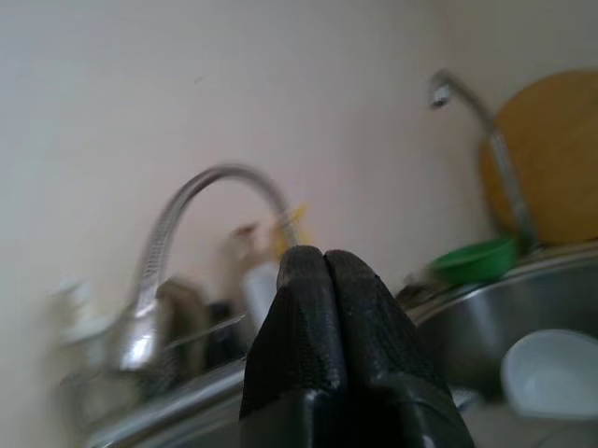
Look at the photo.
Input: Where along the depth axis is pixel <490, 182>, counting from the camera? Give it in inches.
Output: 31.8
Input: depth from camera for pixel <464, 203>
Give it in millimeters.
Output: 789
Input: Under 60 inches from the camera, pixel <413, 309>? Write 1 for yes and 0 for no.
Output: 1
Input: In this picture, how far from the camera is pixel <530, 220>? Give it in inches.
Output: 29.1
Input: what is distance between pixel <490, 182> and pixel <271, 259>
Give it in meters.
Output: 0.552
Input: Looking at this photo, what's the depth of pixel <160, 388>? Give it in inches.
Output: 17.1
